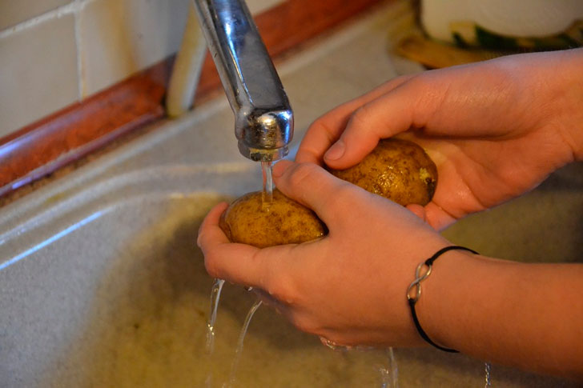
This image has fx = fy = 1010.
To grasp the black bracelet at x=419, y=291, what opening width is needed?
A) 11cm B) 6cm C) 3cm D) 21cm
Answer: B
